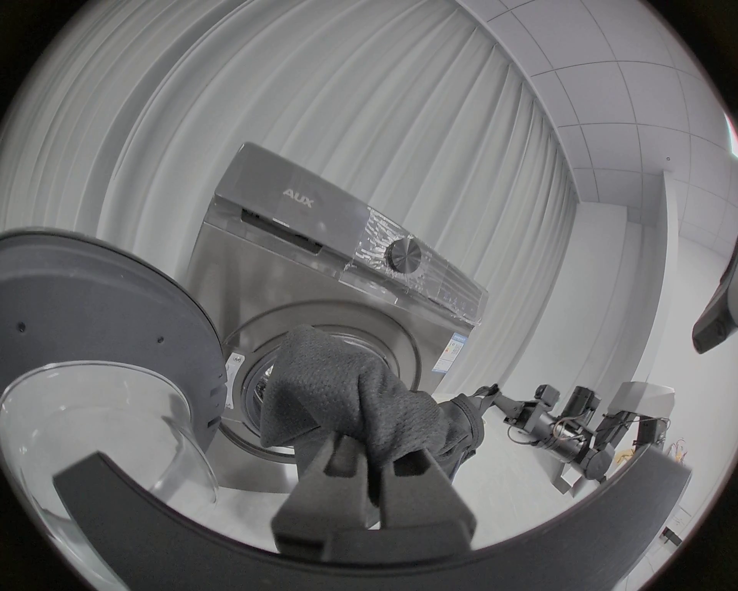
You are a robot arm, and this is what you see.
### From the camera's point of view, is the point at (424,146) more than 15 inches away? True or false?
True.

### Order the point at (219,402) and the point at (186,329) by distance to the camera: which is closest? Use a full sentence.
When the point at (219,402) and the point at (186,329) are compared by distance to the camera, the closer is the point at (186,329).

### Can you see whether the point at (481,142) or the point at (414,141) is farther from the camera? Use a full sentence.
Comparing the point at (414,141) and the point at (481,142), the more distant object is the point at (481,142).

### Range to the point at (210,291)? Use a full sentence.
The depth of the point at (210,291) is 9.6 inches.

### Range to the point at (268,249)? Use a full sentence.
The camera sees the point at (268,249) at a depth of 10.1 inches.

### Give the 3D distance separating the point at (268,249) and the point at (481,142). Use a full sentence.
Going straight from the point at (268,249) to the point at (481,142) covers 53.3 inches.

